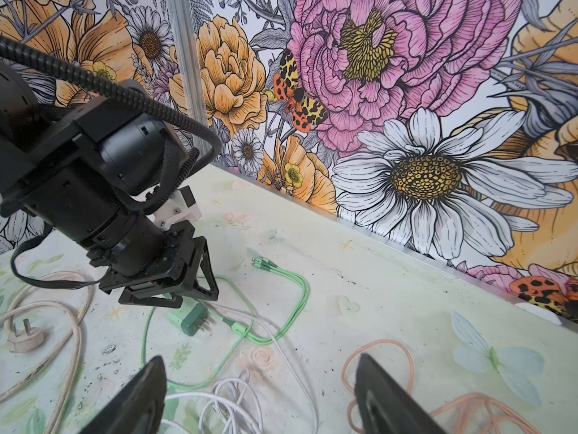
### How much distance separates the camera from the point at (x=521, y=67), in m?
0.349 m

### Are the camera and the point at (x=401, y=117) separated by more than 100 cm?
No

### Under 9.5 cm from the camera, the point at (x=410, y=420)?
Yes

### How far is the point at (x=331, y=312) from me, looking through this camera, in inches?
15.1 in

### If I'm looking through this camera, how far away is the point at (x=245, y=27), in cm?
55.0 cm

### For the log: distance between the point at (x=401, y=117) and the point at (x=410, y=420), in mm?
461 mm

